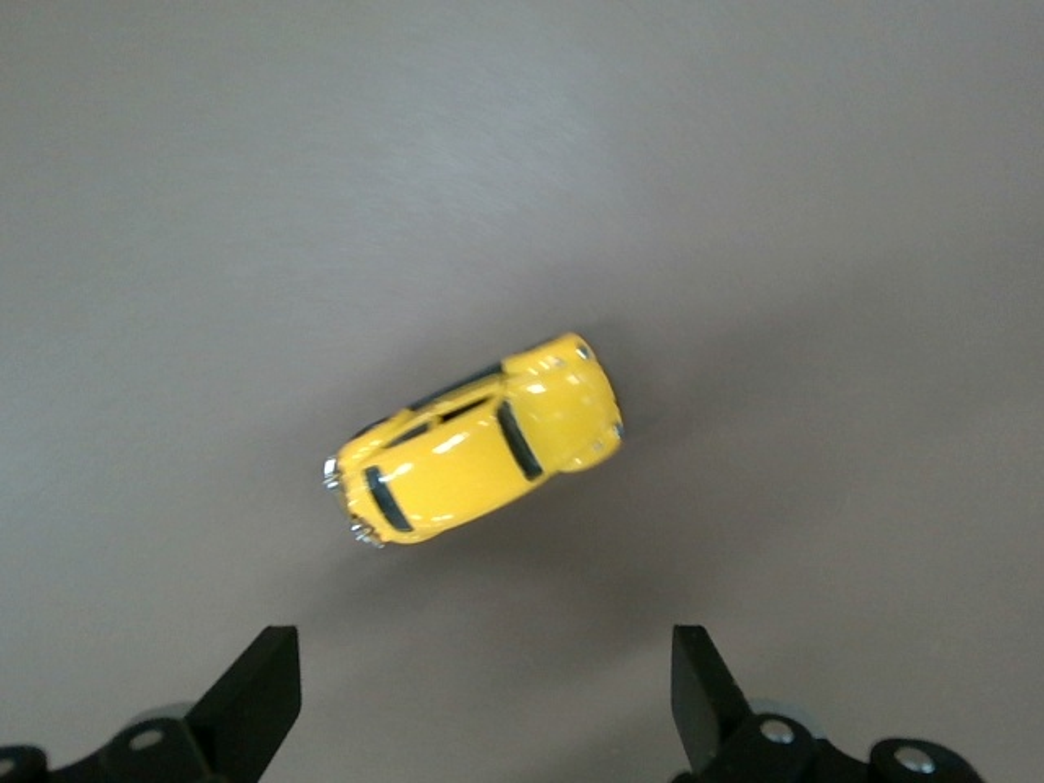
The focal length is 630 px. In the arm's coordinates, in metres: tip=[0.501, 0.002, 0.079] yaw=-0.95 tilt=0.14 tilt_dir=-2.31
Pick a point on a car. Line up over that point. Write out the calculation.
Car: pixel (477, 460)
Spot straight below the gripper: (494, 507)
Offset right in the image ≈ -0.004 m
Offset up in the image ≈ 0.029 m
Image right, in the arm's axes = (cos(yaw), sin(yaw)) = (cos(-0.95), sin(-0.95)) = (0.582, -0.813)
Image up, in the arm's axes = (-sin(yaw), cos(yaw)) = (0.813, 0.582)
Move = offset right × image right + offset up × image up = -0.004 × (0.582, -0.813) + 0.029 × (0.813, 0.582) = (0.021, 0.020) m
Target = tip + move = (0.501, 0.002) + (0.021, 0.020) = (0.522, 0.022) m
Distance to move = √(0.021² + 0.020²) = 0.029 m
Lined up before moving (within 0.02 m)? 0.029 ≥ 0.02, so no
